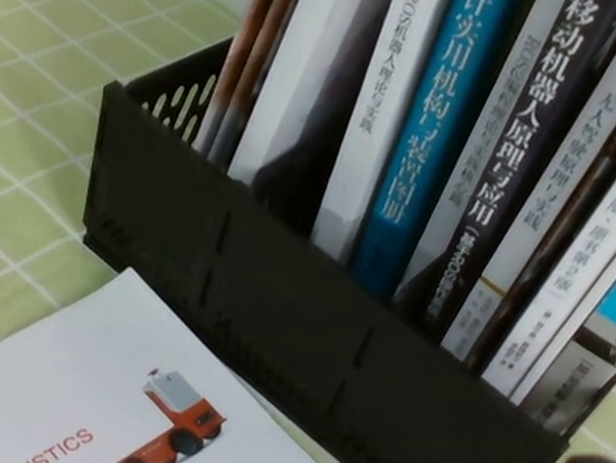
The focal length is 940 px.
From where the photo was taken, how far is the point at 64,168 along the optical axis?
1.710 feet

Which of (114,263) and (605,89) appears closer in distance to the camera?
(605,89)

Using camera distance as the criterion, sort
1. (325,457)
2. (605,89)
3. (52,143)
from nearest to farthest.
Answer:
(605,89)
(325,457)
(52,143)

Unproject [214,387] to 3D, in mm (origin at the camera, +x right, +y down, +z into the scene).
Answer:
(-43, 73, 436)

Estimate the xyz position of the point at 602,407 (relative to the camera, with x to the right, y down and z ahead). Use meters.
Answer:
(0.153, 0.092, 0.504)

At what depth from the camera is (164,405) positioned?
1.382ft

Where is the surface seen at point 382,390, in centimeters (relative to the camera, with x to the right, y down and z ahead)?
(3.1, 6.6, 39.3)

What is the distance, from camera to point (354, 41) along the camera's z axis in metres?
0.398

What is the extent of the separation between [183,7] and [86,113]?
15.4cm

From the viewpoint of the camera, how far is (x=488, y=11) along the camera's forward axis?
14.05 inches

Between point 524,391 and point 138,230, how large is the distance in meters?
0.192

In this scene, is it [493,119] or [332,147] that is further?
[332,147]

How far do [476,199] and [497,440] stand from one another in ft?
0.301

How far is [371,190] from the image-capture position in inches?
16.42

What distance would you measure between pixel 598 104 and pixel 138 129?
0.192 metres

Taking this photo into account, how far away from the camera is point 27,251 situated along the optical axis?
469 mm

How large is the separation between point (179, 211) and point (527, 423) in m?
0.175

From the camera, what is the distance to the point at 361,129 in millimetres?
398

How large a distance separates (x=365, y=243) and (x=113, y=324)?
12.6 cm

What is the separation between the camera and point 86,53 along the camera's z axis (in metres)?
0.607

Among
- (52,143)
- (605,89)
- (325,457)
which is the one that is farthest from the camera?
(52,143)

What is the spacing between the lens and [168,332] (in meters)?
0.450
